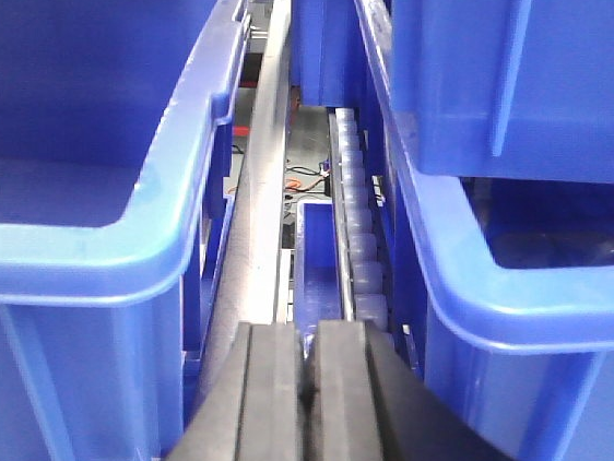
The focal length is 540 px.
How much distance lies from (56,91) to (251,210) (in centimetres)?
20.1

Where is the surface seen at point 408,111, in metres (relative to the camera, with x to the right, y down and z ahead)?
(0.041, -0.048, 0.217)

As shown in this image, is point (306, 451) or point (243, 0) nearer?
point (306, 451)

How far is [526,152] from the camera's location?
205 mm

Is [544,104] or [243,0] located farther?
[243,0]

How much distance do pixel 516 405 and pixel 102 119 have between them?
40.7 cm

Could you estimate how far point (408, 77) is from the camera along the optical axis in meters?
0.209

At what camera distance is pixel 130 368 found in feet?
0.615

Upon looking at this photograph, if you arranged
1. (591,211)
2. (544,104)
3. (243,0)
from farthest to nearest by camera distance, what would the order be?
1. (591,211)
2. (243,0)
3. (544,104)

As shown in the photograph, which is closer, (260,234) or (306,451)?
(306,451)

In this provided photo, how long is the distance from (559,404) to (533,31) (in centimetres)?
12.7

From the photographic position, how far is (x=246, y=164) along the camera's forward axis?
19.28 inches

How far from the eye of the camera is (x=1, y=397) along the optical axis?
19.2 cm

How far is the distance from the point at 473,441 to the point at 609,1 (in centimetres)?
16.3

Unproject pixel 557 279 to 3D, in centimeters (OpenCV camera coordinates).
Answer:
(7.3, 1.4, 16.0)

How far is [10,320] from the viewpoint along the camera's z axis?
0.532 ft

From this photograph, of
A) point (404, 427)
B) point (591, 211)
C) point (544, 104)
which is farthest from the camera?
point (591, 211)

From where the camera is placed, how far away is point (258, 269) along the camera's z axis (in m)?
0.376

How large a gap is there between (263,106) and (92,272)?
445 millimetres

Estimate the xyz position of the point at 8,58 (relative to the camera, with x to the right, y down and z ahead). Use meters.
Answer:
(-0.243, -0.141, 0.435)

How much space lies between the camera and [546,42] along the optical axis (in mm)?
183

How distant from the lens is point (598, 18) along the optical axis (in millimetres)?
178

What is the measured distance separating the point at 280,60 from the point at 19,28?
1.073ft
